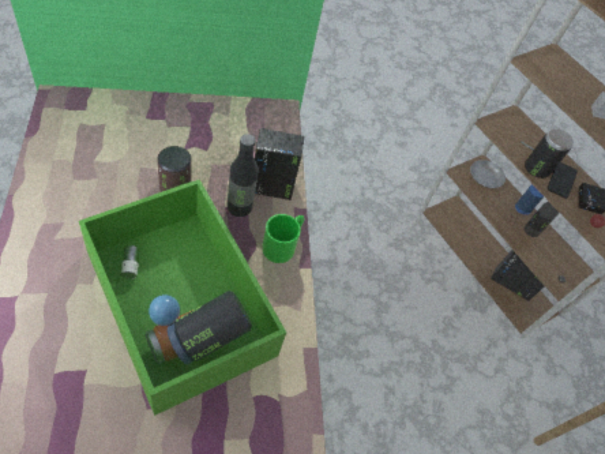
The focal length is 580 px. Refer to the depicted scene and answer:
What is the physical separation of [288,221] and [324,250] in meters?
1.098

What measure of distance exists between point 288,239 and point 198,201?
8.59 inches

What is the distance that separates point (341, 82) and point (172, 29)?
166.4 cm

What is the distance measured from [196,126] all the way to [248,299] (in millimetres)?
516

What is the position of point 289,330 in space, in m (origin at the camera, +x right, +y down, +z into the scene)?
(-0.027, 0.210, 1.182)

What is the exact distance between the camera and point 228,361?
1.014 m

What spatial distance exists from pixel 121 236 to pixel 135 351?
312mm

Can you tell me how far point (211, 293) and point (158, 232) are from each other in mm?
189

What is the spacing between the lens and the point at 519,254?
2.119 metres

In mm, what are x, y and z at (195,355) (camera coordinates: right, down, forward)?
(-186, 222, 998)

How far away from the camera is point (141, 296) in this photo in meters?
1.165

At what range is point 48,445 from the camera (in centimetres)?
98.9

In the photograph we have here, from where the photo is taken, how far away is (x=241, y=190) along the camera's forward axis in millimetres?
1229

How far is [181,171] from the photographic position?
4.034 feet

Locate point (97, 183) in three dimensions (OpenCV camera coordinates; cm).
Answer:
(-47.4, -10.0, 130.2)

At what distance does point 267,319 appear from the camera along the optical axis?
1094 millimetres

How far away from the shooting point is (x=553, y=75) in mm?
1817

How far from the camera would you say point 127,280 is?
3.871 feet
